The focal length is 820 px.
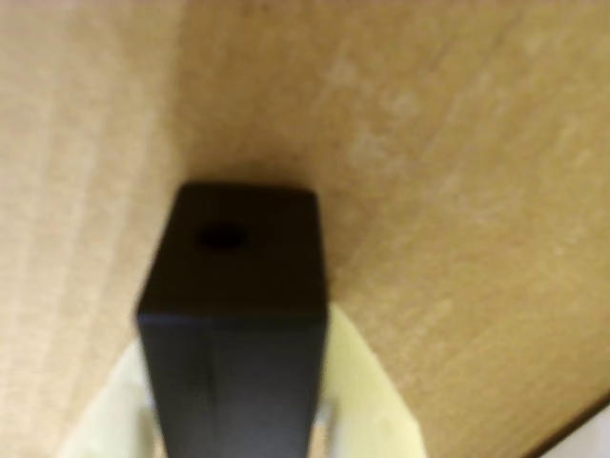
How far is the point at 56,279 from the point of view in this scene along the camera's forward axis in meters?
0.083

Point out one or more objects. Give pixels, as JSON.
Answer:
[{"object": "block", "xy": [238, 305]}]

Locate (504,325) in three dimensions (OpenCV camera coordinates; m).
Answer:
(0.026, 0.013, 0.106)

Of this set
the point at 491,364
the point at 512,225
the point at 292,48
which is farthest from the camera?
the point at 491,364

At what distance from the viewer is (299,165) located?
7.2 centimetres

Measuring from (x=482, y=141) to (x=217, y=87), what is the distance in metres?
0.025

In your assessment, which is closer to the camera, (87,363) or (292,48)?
(292,48)

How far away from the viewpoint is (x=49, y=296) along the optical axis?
0.086 m

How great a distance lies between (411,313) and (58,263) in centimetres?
4.2

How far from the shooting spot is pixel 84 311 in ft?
0.292

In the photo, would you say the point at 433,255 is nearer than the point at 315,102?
No

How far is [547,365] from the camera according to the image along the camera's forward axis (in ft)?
0.392

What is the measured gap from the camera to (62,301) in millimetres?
87

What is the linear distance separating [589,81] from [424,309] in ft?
0.129

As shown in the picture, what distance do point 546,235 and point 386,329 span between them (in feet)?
0.080

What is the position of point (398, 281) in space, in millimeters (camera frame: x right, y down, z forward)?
(11, 6, 92)

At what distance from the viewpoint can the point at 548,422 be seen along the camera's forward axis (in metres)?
0.142

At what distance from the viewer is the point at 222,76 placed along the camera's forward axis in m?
0.063
